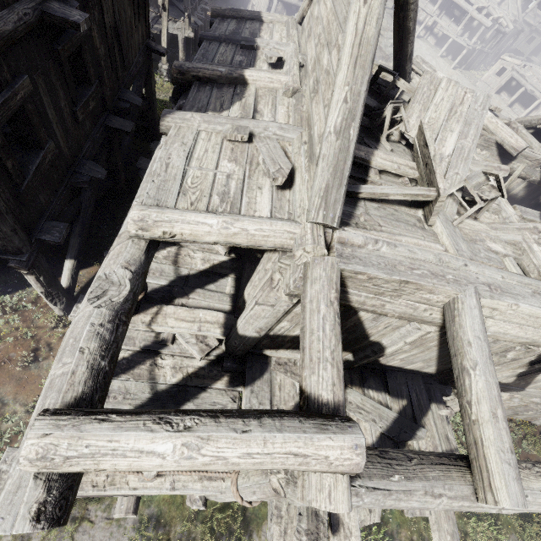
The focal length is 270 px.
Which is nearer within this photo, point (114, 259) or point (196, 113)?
point (114, 259)

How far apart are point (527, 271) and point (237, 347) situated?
550cm

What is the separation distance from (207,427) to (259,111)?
5234 millimetres

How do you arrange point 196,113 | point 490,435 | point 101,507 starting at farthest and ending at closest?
point 101,507 > point 196,113 > point 490,435

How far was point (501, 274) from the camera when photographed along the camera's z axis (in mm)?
4121

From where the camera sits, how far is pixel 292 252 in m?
3.40

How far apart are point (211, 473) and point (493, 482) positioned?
3.34 meters

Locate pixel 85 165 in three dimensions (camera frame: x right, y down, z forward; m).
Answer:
(-4.24, -2.42, 6.21)

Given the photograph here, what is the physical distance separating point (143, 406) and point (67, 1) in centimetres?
684

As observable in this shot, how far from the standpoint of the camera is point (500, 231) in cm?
529

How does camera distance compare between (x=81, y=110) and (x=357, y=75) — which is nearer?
(x=357, y=75)

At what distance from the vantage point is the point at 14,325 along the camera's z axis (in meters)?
6.62

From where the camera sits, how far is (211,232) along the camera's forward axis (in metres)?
3.33

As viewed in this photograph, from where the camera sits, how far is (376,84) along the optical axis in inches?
270

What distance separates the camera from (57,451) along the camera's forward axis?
1905 mm

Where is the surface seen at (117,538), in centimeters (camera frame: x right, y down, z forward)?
(-295, 518, 523)

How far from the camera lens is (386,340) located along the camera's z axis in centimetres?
478

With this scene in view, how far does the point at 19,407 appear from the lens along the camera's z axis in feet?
19.3

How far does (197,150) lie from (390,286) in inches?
138

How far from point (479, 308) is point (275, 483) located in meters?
3.37

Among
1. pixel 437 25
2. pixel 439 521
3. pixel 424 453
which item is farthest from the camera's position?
pixel 437 25

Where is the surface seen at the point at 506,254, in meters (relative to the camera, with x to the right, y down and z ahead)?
(4.33, -0.29, 4.96)
